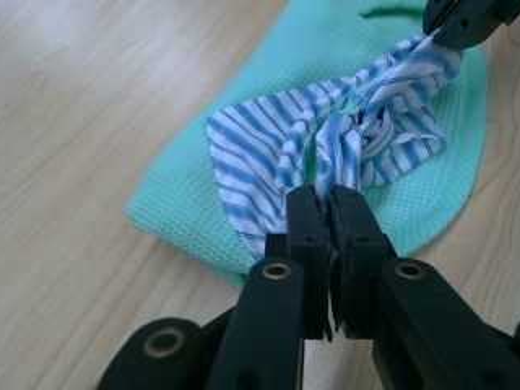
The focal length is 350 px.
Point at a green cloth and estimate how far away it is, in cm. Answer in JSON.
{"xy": [329, 36], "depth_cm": 18.7}
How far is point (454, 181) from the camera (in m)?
0.155
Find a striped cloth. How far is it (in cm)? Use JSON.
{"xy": [351, 124], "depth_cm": 14.5}
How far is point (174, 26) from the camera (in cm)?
24.0
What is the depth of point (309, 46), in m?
0.183
